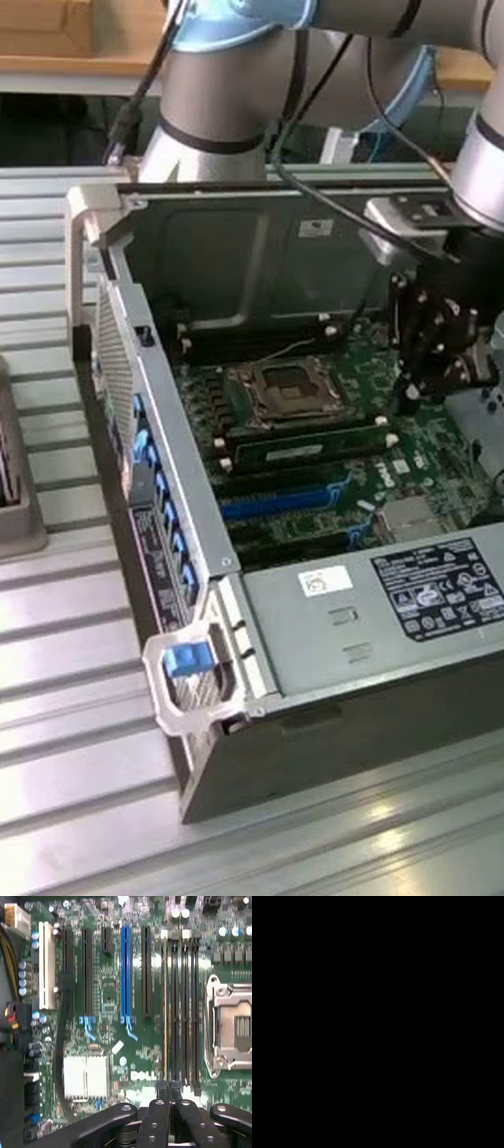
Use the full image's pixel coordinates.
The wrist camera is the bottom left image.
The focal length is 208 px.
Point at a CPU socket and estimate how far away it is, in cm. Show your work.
Position in the image: (243, 1028)
Edges: (243, 984), (243, 1069)
Span in the image = 1069 − 984 = 85 px
True span ≈ 8.4 cm
Depth = focal length × true span ÷ span in the image = 208 × 8.4 ÷ 85 = 20.6 cm
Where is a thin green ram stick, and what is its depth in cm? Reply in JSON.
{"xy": [164, 1001], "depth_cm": 20.9}
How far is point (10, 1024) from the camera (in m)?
0.169
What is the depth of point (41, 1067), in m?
0.219
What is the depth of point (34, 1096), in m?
0.214
